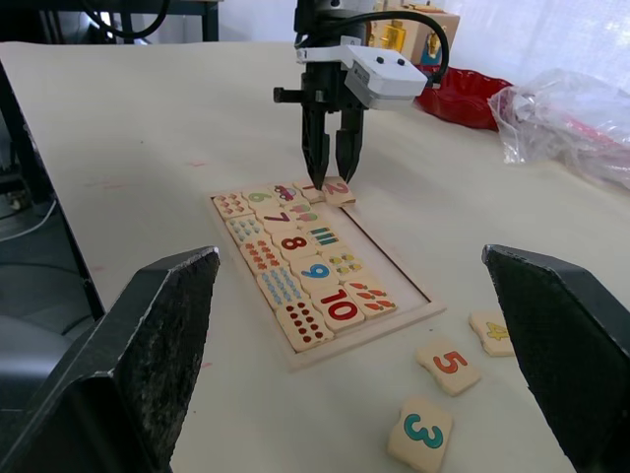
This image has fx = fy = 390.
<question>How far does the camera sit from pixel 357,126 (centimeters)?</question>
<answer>36.8 cm.</answer>
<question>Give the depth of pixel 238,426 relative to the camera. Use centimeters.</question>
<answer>19.8 cm.</answer>
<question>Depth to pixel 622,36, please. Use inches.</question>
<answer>25.9 in.</answer>
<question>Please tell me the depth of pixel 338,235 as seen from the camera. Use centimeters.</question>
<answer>33.3 cm.</answer>
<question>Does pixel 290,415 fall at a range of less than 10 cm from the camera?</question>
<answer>No.</answer>
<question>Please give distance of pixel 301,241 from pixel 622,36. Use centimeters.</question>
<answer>73.6 cm.</answer>
